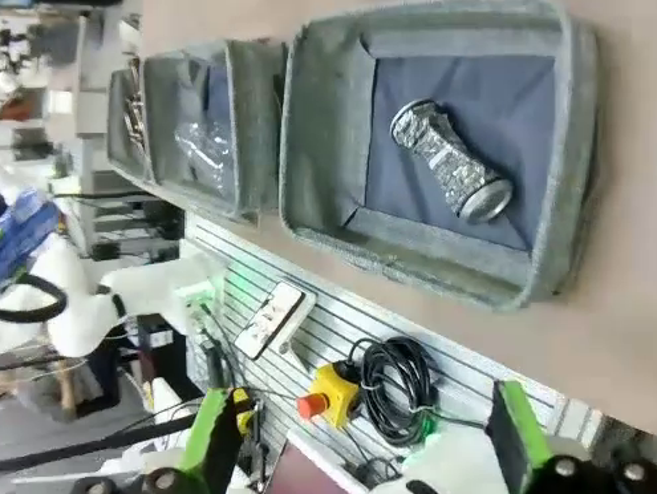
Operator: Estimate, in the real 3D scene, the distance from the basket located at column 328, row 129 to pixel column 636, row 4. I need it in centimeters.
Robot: Around 32.9 cm.
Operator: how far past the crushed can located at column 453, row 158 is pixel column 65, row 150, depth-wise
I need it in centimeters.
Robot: 185.4 cm behind.
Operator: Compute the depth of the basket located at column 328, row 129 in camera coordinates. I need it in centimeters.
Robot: I'd estimate 50.4 cm.
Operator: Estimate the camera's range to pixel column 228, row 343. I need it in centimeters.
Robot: Around 109.4 cm.
